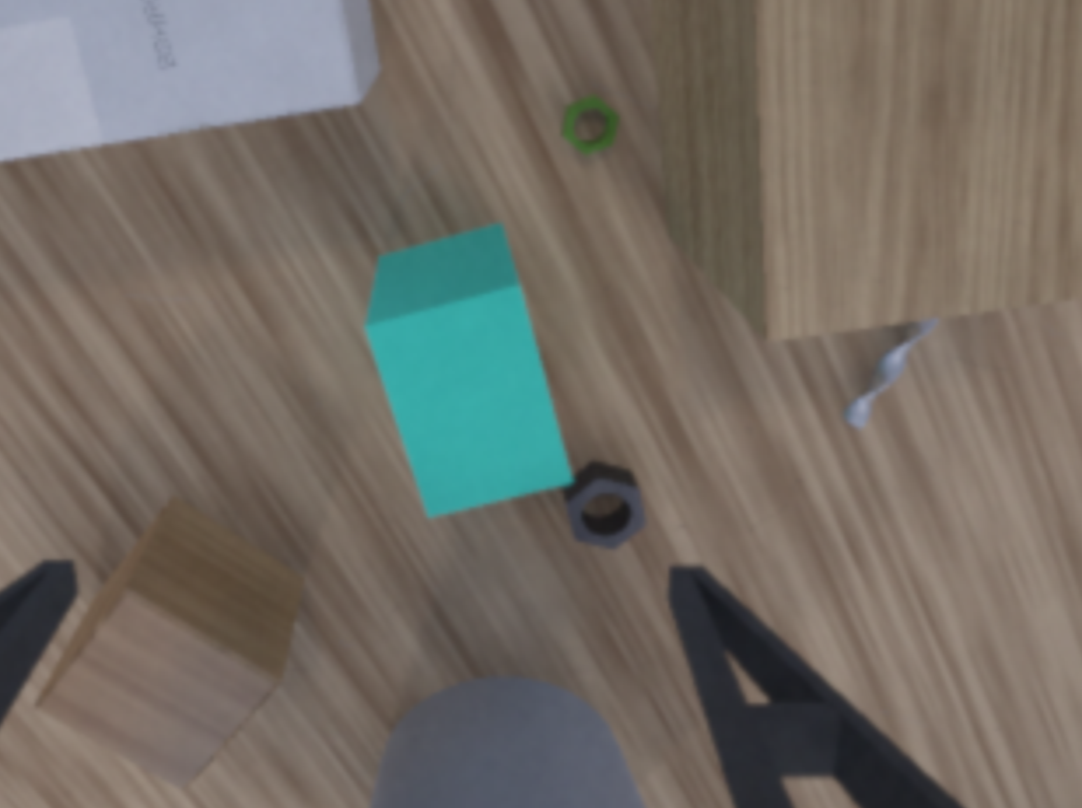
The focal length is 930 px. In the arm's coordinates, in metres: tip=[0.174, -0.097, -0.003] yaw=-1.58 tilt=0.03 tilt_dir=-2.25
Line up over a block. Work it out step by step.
Block: pixel (463, 372)
Going straight down, the gripper lands at: (392, 373)
Error right in the picture: about 0.012 m
Error up in the picture: about 0.000 m
Picture right, in the arm's axes = (cos(yaw), sin(yaw)) = (cos(-1.58), sin(-1.58)) = (-0.009, -1.000)
Picture up, in the arm's axes = (-sin(yaw), cos(yaw)) = (1.000, -0.009)
Move = error right * picture right + error up * picture up = 0.012 * (-0.009, -1.000) + 0.000 * (1.000, -0.009) = (0.000, -0.012) m
Target = tip + move = (0.174, -0.097) + (0.000, -0.012) = (0.174, -0.109) m
Length of the move = sqrt(0.000^2 + (-0.012)^2) = 0.012 m
Lined up before moving (within 0.02 m)? 0.012 < 0.02, so yes
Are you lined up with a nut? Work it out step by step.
Nut: pixel (604, 138)
Going straight down, the gripper lands at: (392, 373)
Error right in the picture: about 0.040 m
Error up in the picture: about 0.032 m
Picture right, in the arm's axes = (cos(yaw), sin(yaw)) = (cos(-1.58), sin(-1.58)) = (-0.009, -1.000)
Picture up, in the arm's axes = (-sin(yaw), cos(yaw)) = (1.000, -0.009)
Move = error right * picture right + error up * picture up = 0.040 * (-0.009, -1.000) + 0.032 * (1.000, -0.009) = (0.032, -0.040) m
Target = tip + move = (0.174, -0.097) + (0.032, -0.040) = (0.206, -0.137) m
Length of the move = sqrt(0.032^2 + (-0.040)^2) = 0.051 m
Lined up (within 0.02 m)? 0.051 >= 0.02, so no
